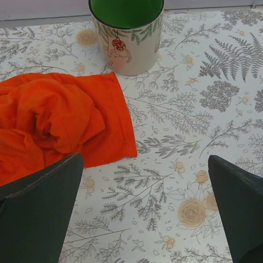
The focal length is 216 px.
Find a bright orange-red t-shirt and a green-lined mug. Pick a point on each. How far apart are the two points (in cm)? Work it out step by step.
Bright orange-red t-shirt: at (41, 123), depth ≈ 29.7 cm
Green-lined mug: at (127, 33), depth ≈ 27.9 cm
Gap in the image plane ≈ 16.7 cm
Depth gap = 29.7 − 27.9 = 1.8 cm
Distance = √(gap in the image plane² + depth gap²) = √(16.7² + 1.8²) = 16.8 cm
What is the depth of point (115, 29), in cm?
27.5
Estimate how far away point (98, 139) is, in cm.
33.6
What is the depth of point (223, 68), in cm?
38.6
